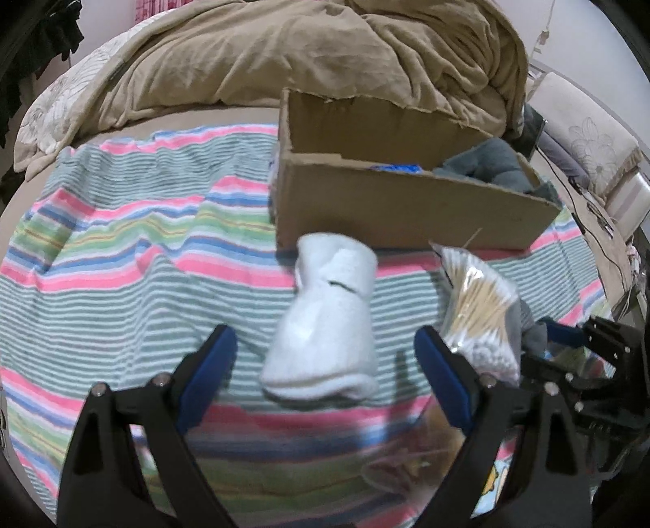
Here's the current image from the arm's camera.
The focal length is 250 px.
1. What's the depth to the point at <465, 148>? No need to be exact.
0.22 m
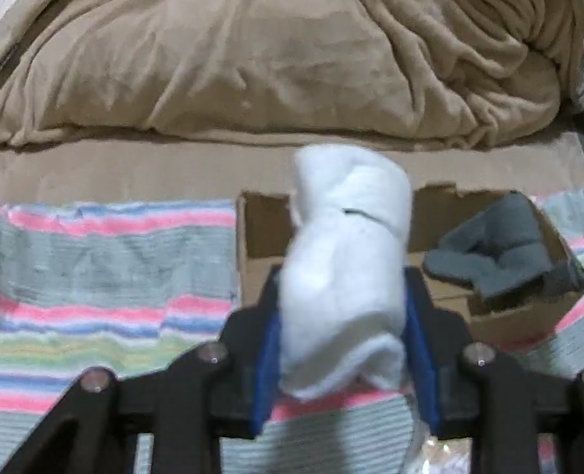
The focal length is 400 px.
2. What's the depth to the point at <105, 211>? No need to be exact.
0.32 m
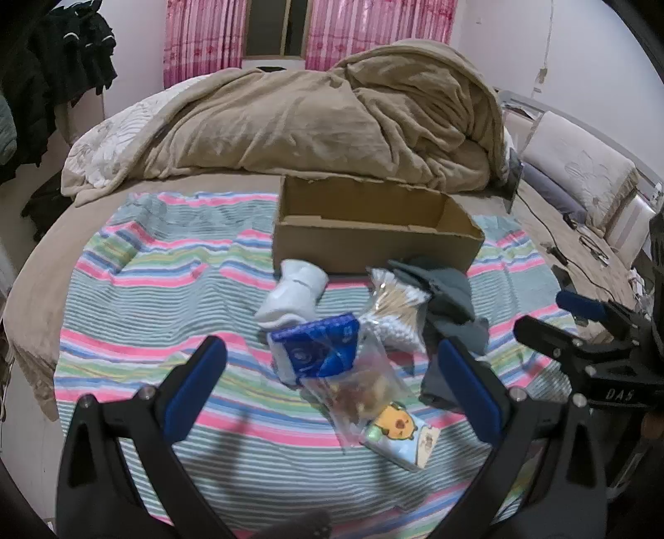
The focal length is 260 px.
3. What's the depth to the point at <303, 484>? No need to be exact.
0.13 m
